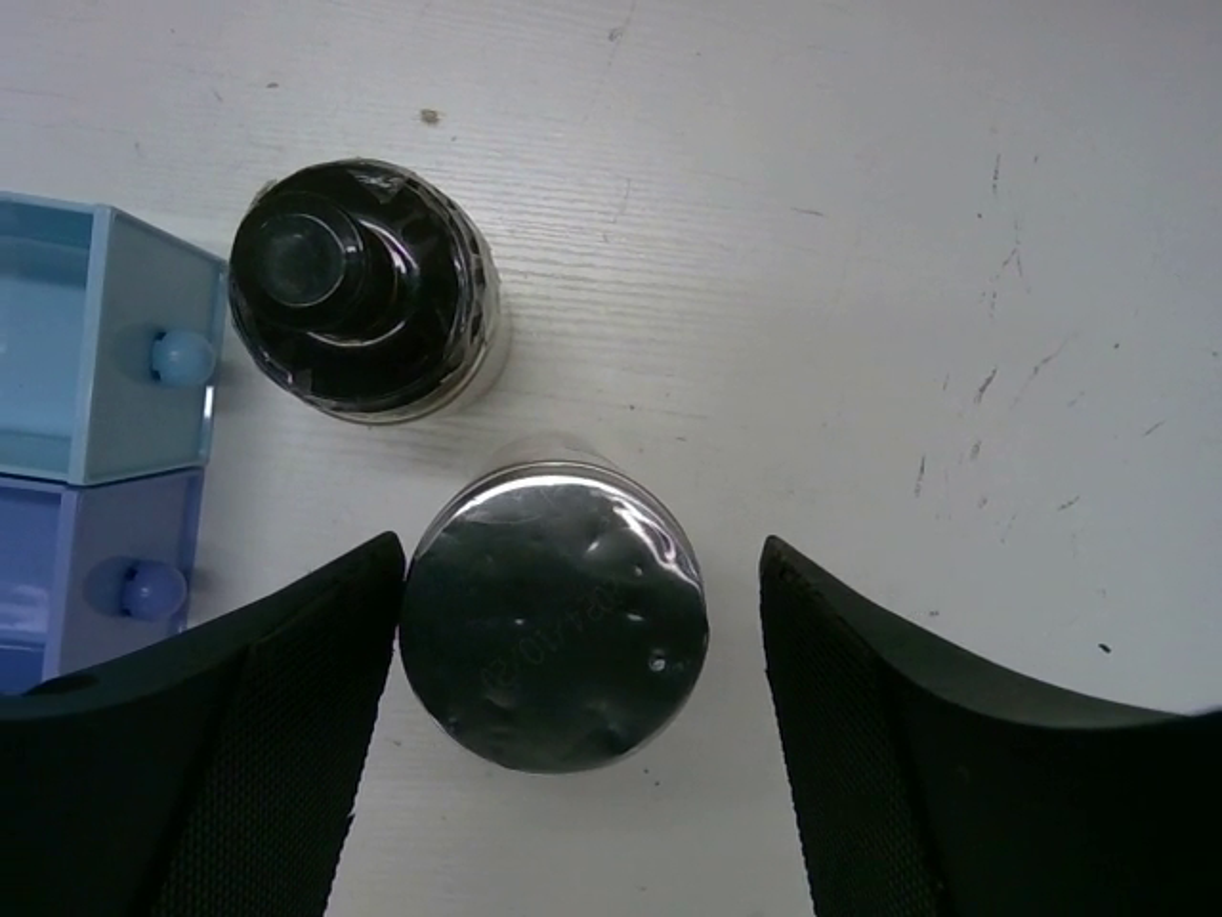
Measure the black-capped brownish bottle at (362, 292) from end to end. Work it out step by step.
Physical size: about 5.6 cm
Endpoints: (300, 397), (428, 184)
Size in the image = sqrt((428 - 300)^2 + (397 - 184)^2) = 249 px
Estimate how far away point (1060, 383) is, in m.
0.296
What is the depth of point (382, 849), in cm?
28.9
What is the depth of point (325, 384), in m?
0.166
